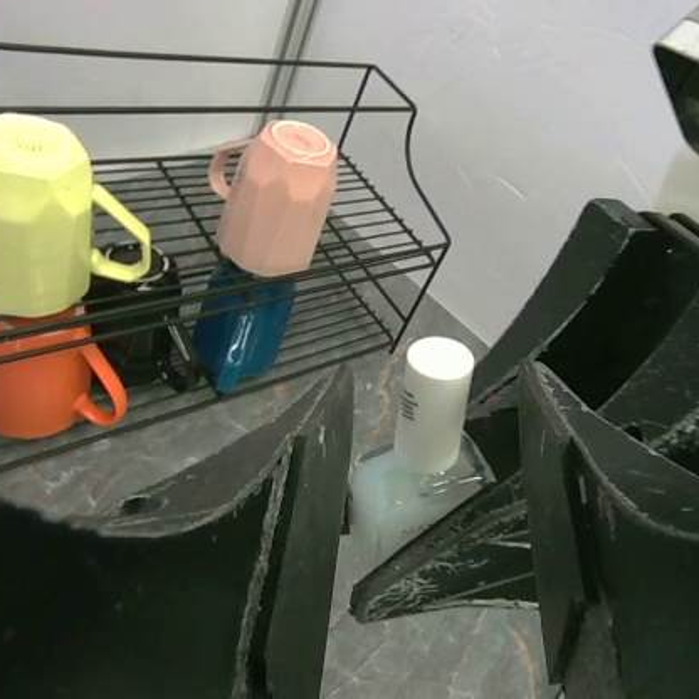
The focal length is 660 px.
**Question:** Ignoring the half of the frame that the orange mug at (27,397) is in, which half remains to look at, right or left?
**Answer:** Right.

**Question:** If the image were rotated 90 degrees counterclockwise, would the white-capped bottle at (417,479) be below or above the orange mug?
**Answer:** Above.

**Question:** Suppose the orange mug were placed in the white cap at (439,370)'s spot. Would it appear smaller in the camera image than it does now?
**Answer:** No.

